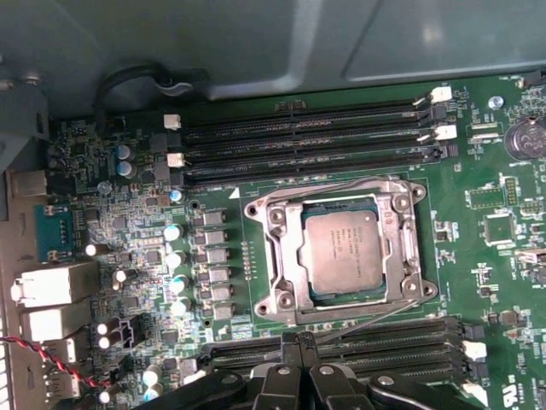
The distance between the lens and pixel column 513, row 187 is 19.3 centimeters.
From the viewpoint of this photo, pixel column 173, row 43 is 13.8 centimeters away.
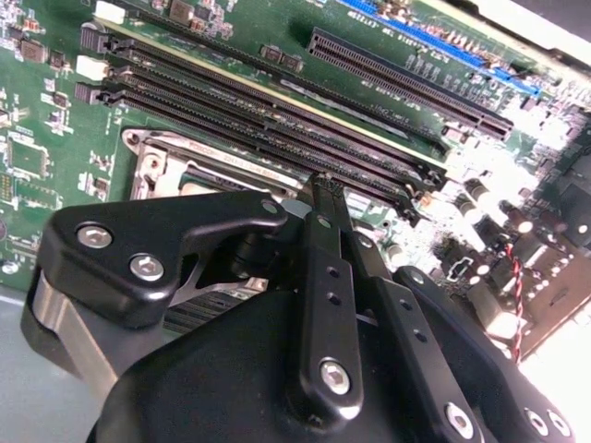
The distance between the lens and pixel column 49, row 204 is 18.3 centimeters.
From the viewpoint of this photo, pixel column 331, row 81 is 15.0 centimeters away.
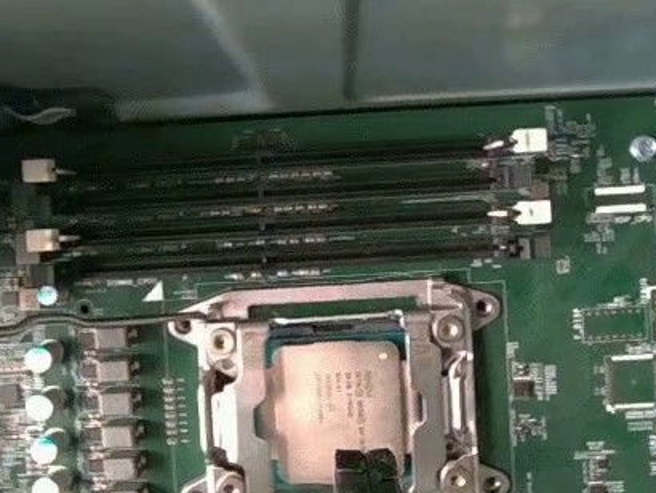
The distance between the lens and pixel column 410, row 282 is 19.7 centimeters.
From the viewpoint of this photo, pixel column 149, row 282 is 20.1 centimeters away.
